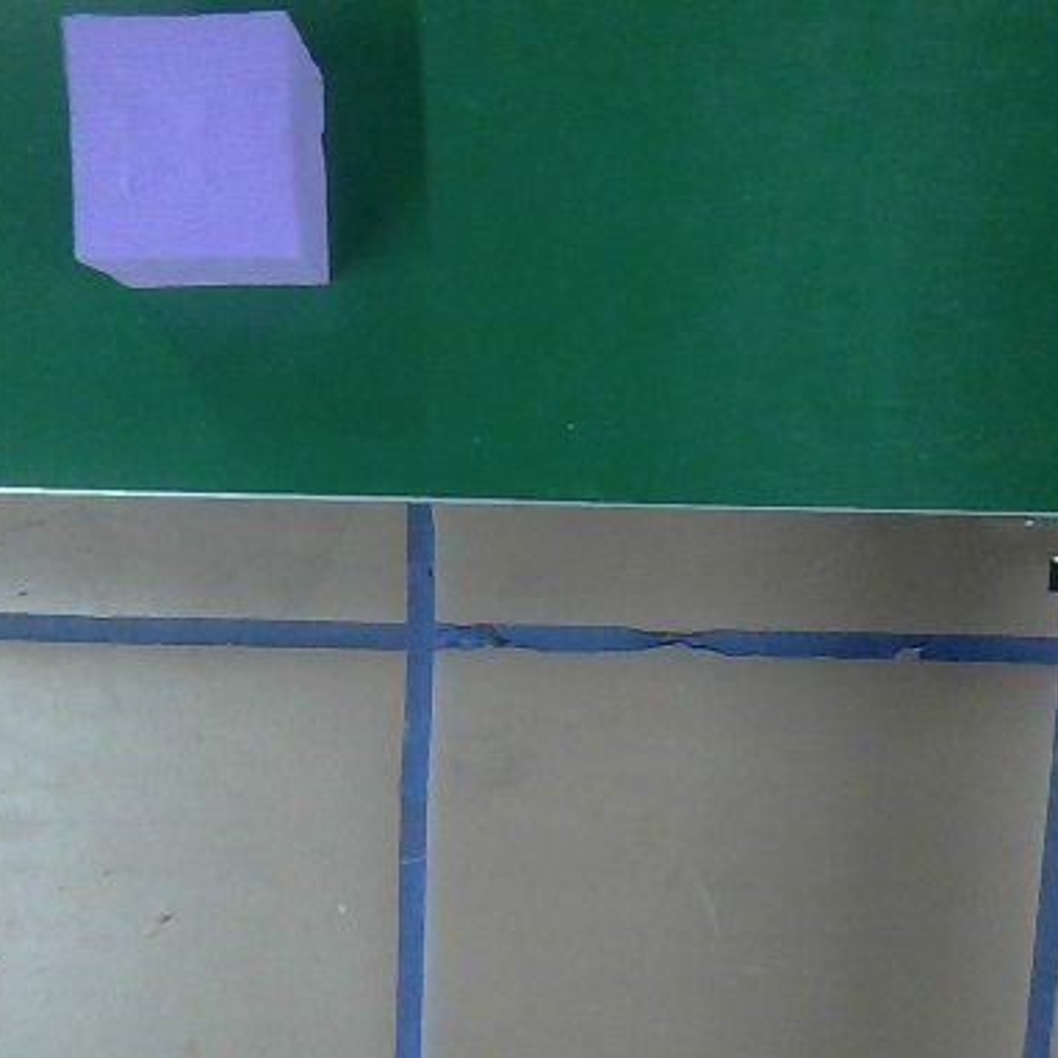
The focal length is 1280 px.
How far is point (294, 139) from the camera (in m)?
0.333
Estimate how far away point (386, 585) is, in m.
0.476
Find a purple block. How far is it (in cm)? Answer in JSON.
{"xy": [195, 112], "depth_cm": 32.5}
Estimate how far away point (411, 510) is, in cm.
47.2
